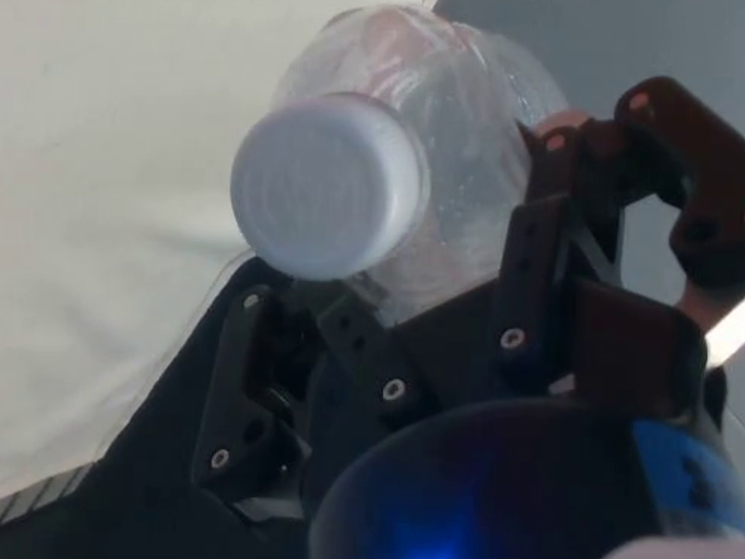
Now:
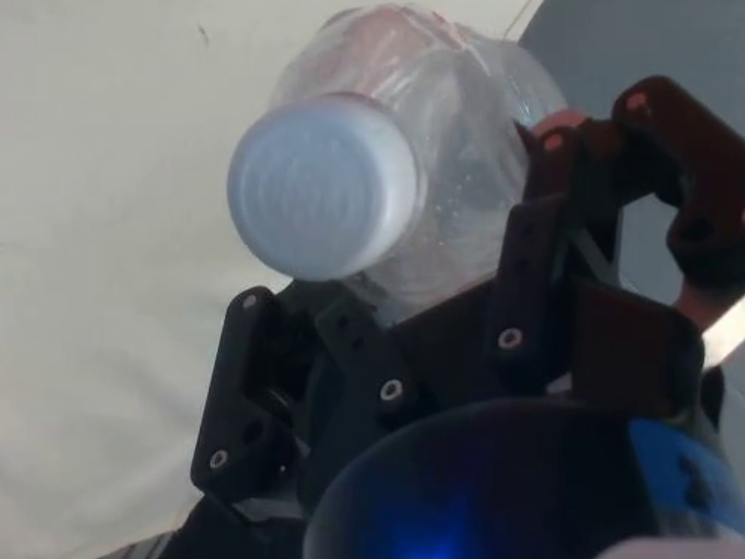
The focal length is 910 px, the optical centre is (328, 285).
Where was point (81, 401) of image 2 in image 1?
[11, 336]
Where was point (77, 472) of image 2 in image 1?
[1, 407]
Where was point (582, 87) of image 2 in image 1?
[509, 20]
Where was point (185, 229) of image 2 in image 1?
[130, 158]
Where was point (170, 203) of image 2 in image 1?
[117, 131]
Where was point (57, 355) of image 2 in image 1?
out of view
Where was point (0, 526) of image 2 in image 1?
out of view
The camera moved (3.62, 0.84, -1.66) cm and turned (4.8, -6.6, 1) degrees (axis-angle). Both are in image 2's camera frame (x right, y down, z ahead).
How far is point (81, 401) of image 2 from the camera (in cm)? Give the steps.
In image 1: (11, 336)
Lens distortion: small
Corrected for the turn = (11, 336) rotated by (-4.8, 6.6, -1) degrees = (124, 415)
Parallax in x = 124 - 81 = 43 px
Pixels from centre = 124 - 328 = -204 px
Depth = (focal length × move right - pixels from centre × move ahead) / parallax = (910 × 3.62 - (-204) × (-1.66)) / 43 = (3294.2 - 338.64) / 43 = 2955.56 / 43 = 68.7 cm
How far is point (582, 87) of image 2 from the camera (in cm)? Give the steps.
In image 1: (509, 20)
Lens distortion: small
Corrected for the turn = (509, 20) rotated by (-4.8, 6.6, -1) degrees = (612, 90)
Parallax in x = 612 - 582 = 30 px
Pixels from centre = 612 - 328 = 284 px
Depth = (focal length × move right - pixels from centre × move ahead) / parallax = (910 × 3.62 - 284 × (-1.66)) / 30 = (3294.2 - (-471.44)) / 30 = 3765.64 / 30 = 125.5 cm
